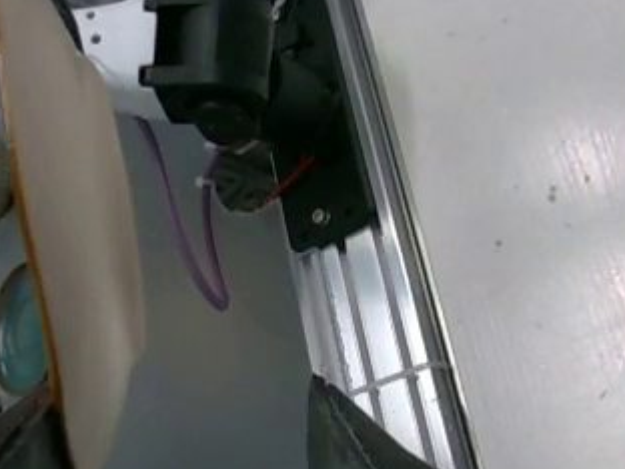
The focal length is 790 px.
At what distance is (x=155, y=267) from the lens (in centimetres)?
67.4

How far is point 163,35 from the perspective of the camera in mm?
472

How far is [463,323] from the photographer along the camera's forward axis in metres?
0.48

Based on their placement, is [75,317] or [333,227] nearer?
[75,317]

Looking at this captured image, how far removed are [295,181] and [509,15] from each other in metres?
0.18

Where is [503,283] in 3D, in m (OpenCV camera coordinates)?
(0.109, 0.029, 0.472)

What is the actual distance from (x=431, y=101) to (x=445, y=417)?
20.3 cm

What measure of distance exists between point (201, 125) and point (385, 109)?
0.432 ft

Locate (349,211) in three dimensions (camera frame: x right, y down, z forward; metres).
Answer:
(0.024, -0.015, 0.543)

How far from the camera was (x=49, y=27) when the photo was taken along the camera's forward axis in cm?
14.8

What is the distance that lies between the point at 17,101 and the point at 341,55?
1.567 feet

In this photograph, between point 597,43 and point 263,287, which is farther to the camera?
point 263,287

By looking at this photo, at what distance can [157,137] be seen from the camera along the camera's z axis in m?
0.71

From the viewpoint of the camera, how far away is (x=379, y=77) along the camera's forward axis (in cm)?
56.4

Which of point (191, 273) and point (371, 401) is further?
point (191, 273)

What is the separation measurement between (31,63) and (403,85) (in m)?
0.44

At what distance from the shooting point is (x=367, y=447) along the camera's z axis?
105 millimetres

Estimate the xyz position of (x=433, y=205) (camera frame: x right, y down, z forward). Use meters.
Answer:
(0.075, -0.017, 0.513)

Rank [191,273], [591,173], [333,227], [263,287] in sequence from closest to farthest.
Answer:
[591,173], [333,227], [263,287], [191,273]

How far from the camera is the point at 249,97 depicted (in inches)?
18.74

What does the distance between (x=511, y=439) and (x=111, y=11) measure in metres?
0.34

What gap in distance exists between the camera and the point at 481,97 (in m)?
0.51

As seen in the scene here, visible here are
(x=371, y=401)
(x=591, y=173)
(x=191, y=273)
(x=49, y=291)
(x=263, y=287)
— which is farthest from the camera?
(x=191, y=273)
